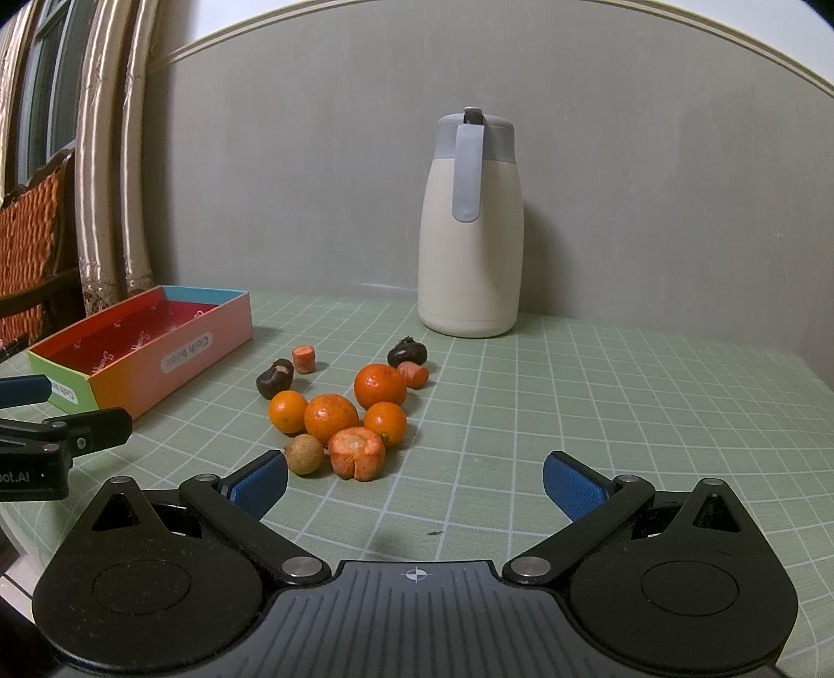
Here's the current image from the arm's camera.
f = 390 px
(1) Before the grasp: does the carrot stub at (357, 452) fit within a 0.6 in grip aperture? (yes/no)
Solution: No.
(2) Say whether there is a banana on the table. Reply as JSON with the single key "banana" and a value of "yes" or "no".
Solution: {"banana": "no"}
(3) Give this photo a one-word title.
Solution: Tabletop
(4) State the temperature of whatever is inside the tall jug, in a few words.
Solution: Can't tell from the photo.
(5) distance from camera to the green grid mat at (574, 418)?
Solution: Approximately 12.1 in.
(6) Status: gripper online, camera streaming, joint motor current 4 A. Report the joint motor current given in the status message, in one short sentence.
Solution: The joint motor current is 4 A.
